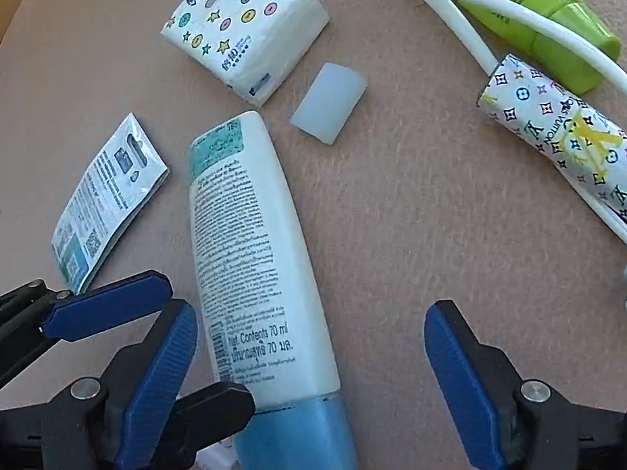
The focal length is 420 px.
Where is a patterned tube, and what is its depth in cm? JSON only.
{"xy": [571, 142], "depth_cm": 10.9}
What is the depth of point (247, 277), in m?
0.136
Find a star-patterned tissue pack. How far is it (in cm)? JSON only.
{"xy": [246, 34], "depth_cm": 16.2}
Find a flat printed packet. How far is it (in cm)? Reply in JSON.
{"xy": [108, 196], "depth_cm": 21.0}
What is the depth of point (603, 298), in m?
0.105
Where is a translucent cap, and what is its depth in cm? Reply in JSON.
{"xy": [329, 101], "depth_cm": 15.5}
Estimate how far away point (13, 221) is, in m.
0.284
